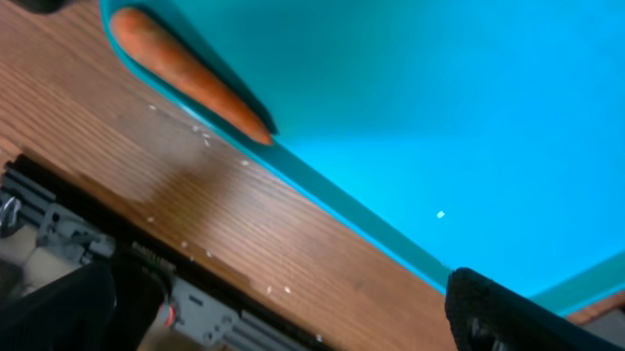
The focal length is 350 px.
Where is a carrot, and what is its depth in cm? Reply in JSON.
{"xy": [149, 44], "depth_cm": 21.4}
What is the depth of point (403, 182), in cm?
25.7
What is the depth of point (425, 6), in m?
0.199
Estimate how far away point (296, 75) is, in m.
0.233
